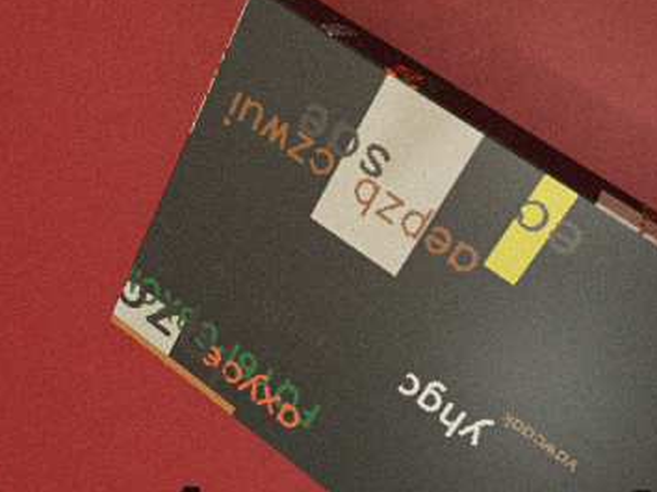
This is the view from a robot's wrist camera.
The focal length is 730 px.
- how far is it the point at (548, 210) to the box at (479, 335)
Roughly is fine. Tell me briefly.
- Roughly 3 cm.
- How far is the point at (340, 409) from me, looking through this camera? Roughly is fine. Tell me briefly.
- Its depth is about 20 cm.
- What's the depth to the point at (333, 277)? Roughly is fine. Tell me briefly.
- Around 19 cm.
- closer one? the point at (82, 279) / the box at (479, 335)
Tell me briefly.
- The box at (479, 335) is the nearer one.
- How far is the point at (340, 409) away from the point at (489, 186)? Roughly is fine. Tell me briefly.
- They're about 7 cm apart.
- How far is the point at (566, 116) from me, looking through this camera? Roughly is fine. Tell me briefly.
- That's 19 cm.
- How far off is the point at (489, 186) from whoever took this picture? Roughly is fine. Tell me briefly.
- Its depth is about 17 cm.
